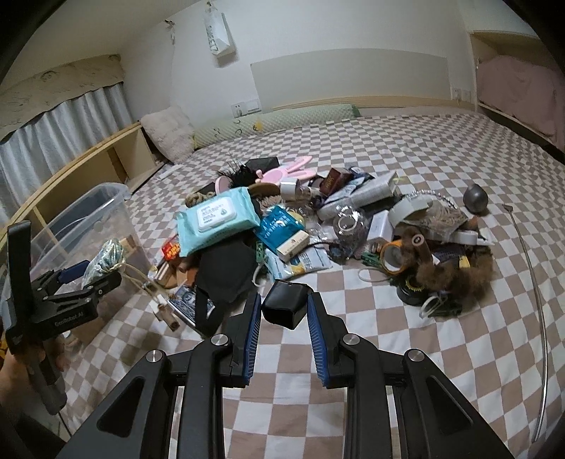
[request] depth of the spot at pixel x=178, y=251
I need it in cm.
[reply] 37.6 centimeters
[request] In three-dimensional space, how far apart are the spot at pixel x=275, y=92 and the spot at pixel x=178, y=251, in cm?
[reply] 104.1 centimeters
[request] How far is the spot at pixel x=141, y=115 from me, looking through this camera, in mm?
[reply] 1053 millimeters
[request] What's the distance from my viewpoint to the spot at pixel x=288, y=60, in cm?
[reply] 84.6 centimeters
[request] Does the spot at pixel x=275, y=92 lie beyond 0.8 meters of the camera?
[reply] Yes
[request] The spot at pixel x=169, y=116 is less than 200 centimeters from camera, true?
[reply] Yes
